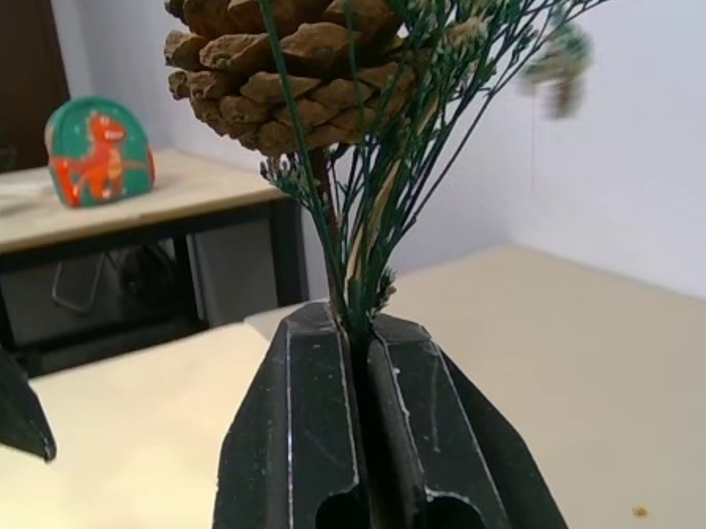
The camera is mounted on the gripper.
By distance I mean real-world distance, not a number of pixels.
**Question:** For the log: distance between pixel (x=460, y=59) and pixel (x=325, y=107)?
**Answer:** 2.0 cm

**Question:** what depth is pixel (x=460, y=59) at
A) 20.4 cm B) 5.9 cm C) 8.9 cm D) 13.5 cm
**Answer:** C

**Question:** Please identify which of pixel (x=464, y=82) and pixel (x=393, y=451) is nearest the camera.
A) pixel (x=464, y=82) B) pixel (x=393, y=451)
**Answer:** B

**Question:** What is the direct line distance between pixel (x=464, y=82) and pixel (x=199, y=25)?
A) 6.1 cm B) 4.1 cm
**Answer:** B

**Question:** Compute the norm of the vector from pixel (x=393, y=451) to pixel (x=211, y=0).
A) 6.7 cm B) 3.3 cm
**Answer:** A

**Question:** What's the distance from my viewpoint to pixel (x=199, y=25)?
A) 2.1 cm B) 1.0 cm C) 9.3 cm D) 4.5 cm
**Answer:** C

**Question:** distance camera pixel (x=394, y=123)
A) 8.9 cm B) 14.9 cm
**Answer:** A

